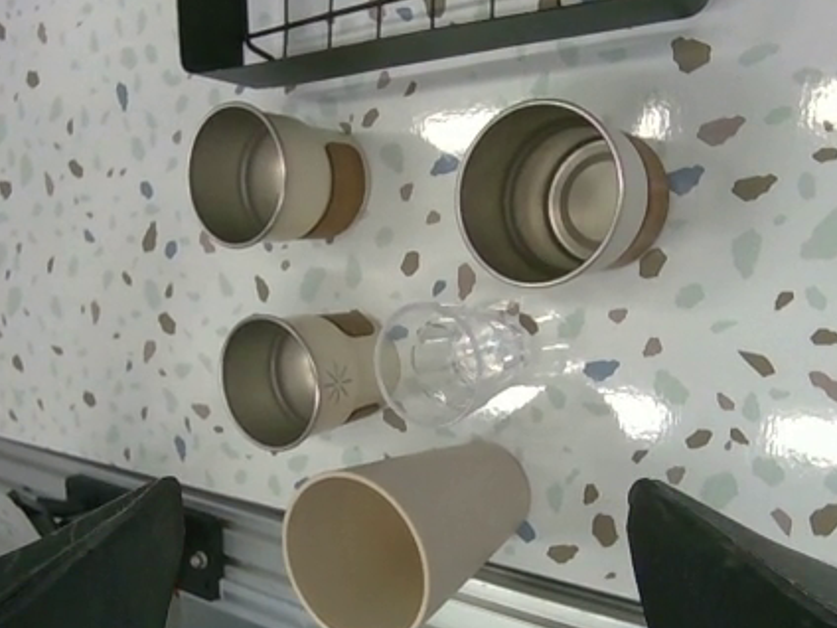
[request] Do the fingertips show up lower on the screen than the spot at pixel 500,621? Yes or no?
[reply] No.
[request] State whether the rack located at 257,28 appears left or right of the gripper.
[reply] From what I can see, left.
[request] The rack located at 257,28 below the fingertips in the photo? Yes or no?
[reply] No.
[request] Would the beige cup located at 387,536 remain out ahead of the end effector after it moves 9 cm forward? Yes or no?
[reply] Yes.
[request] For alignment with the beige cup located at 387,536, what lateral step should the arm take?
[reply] It comes to 1.1 cm left.
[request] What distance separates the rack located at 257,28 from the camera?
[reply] Roughly 50.1 cm.
